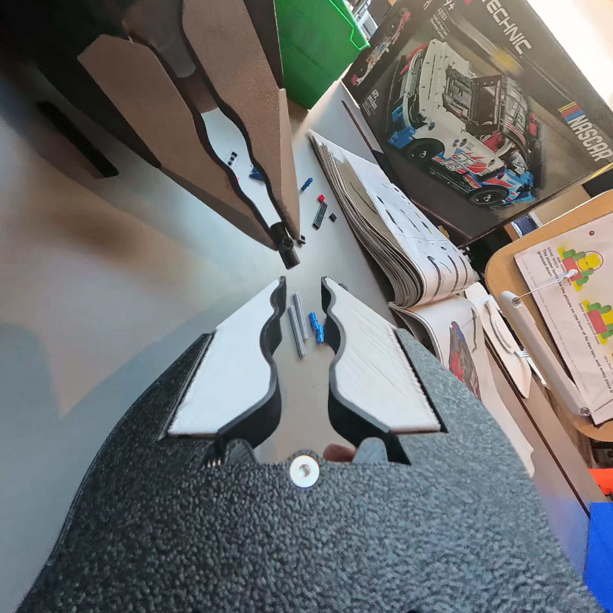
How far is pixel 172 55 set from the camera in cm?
11.9

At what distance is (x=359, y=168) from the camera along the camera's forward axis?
0.413 metres

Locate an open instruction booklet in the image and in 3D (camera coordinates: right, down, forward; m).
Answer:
[398, 238], at (0.103, -0.076, 0.288)

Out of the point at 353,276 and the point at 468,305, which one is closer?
the point at 353,276

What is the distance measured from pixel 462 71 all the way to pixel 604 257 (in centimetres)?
37.3

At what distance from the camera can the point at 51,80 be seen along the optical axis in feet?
0.315

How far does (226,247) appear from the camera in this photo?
7.26 inches

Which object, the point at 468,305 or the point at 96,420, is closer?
the point at 96,420

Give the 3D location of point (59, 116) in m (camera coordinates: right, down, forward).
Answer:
(-0.139, -0.107, 0.144)

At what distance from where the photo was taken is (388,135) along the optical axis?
538 millimetres

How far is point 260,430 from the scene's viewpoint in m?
0.071

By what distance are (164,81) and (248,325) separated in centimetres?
10.1

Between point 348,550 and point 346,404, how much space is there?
0.102ft

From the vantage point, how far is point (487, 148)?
436 mm

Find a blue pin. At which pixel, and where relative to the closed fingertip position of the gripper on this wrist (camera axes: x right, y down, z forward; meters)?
(306, 184), offset (0.001, -0.116, 0.122)

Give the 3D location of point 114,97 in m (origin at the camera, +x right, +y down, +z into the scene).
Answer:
(-0.075, -0.082, 0.101)

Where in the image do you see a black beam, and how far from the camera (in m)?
[320, 215], 0.276 m

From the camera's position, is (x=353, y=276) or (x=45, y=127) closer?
(x=45, y=127)

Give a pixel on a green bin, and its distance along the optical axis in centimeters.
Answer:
(315, 43), 30.2 centimeters

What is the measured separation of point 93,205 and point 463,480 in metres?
0.195

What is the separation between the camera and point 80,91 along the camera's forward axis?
0.323ft
